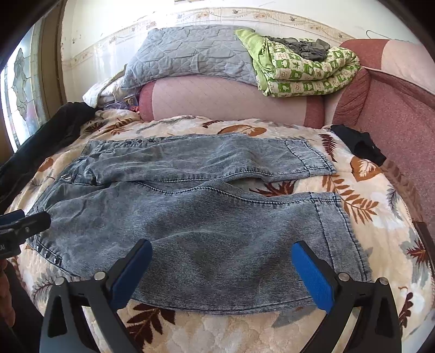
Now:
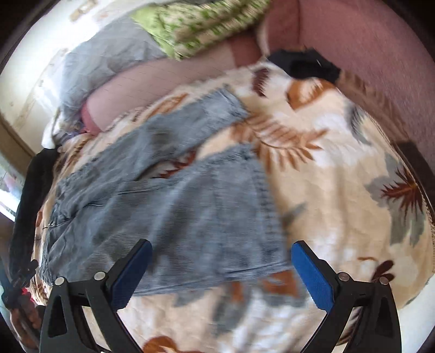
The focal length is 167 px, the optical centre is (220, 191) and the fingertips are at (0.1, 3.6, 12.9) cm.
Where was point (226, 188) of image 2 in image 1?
[326, 222]
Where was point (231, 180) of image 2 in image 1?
[329, 218]
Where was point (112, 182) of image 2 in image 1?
[189, 173]
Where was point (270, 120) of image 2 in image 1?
[343, 182]
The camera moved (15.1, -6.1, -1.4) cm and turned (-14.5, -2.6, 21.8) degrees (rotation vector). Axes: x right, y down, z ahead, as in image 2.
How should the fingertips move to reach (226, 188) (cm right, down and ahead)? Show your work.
Same point in image 1: (326, 222)
Lens distortion: too large to triangulate
Estimated depth ≈ 20.2 cm
Right of the camera = (x − centre x) × depth / focal length = (226 − 220) × 20.2 / 167 = 0.7 cm
Down from the camera = (y − centre y) × depth / focal length = (188 − 191) × 20.2 / 167 = -0.4 cm
From the fingertips = (right, down, depth) − fingertips = (0.7, -0.4, 20.2) − (0.1, 3.6, 12.9) = (0.6, -4.0, 7.3) cm
Between the fingers? no
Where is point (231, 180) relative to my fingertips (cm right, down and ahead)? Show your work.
Same point in image 1: (329, 218)
Lens distortion: too large to triangulate
Estimated depth ≈ 20.6 cm
Right of the camera = (x − centre x) × depth / focal length = (231 − 220) × 20.6 / 167 = 1.4 cm
Down from the camera = (y − centre y) × depth / focal length = (180 − 191) × 20.6 / 167 = -1.4 cm
From the fingertips = (right, down, depth) − fingertips = (1.4, -1.4, 20.6) − (0.1, 3.6, 12.9) = (1.3, -5.0, 7.7) cm
Between the fingers? no
